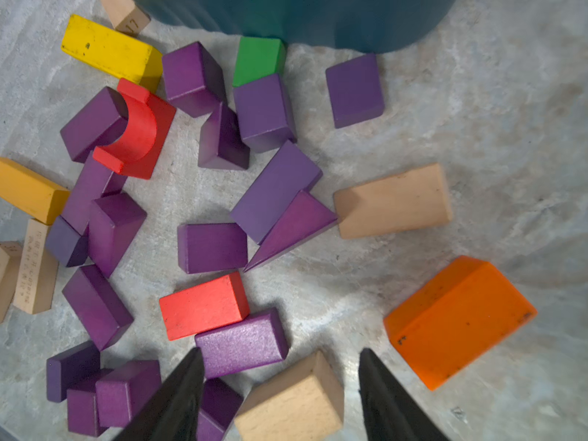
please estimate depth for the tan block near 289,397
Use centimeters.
14.5 centimeters
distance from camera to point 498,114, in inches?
5.8 inches
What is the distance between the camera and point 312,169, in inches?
5.7 inches
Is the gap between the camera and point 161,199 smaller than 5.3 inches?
No
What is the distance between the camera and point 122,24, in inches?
7.5 inches
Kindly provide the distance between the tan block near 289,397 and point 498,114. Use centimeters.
19.6 centimeters
